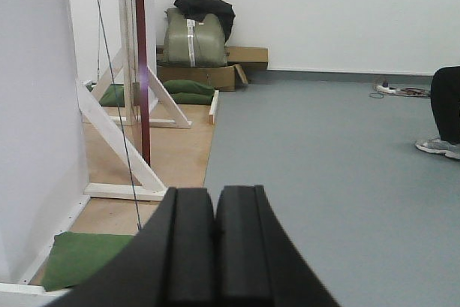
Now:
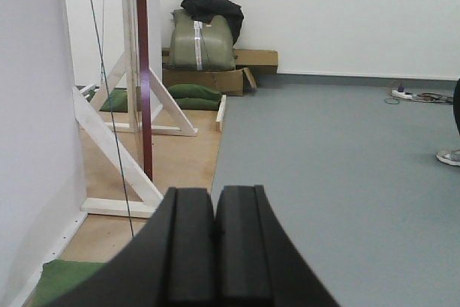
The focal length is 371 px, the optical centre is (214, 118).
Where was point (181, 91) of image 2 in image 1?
[175, 87]
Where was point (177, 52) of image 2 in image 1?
[171, 50]
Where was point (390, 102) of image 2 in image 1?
[375, 96]
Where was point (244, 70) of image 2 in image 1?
[235, 67]
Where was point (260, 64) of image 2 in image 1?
[251, 61]
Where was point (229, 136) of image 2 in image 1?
[221, 129]
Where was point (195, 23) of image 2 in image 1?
[188, 21]
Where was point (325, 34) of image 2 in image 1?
[313, 31]
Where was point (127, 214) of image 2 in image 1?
[128, 197]
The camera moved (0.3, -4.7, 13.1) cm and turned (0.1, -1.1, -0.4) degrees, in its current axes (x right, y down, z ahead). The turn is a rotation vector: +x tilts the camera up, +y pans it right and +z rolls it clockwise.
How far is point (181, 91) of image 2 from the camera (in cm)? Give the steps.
In image 1: (175, 87)
Lens distortion: small
With the camera's turn undone = (175, 87) rotated by (-0.1, 1.1, 0.4) degrees = (182, 87)
Shift in y = 87 - 91 = -4 px, too small to triangulate
Depth ≈ 299.8 cm
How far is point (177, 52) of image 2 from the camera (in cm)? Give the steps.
In image 1: (171, 50)
Lens distortion: small
With the camera's turn undone = (171, 50) rotated by (-0.1, 1.1, 0.4) degrees = (179, 51)
Shift in x = 179 - 177 = 2 px, too small to triangulate
Depth ≈ 332.2 cm
